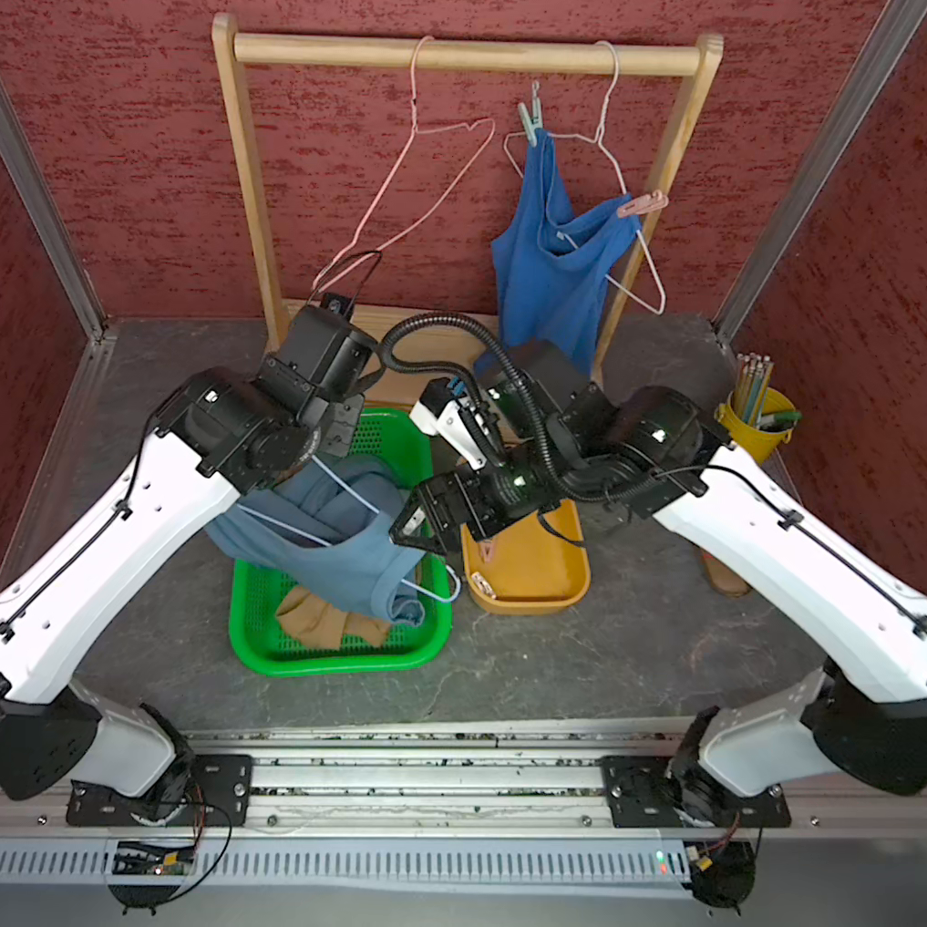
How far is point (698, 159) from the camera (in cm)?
100.5
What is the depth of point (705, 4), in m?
0.834
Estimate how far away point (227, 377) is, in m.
0.477
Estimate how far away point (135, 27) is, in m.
0.858
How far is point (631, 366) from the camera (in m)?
1.171
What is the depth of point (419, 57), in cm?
71.4
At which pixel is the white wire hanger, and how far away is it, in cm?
(660, 310), 74.4 cm
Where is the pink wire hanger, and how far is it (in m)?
(489, 121), 0.946 m
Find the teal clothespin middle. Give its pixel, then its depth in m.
(533, 126), 0.867 m
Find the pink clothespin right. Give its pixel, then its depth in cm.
(652, 202), 72.9 cm
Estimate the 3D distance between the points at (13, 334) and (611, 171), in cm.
87.7
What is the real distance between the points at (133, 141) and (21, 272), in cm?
27.8
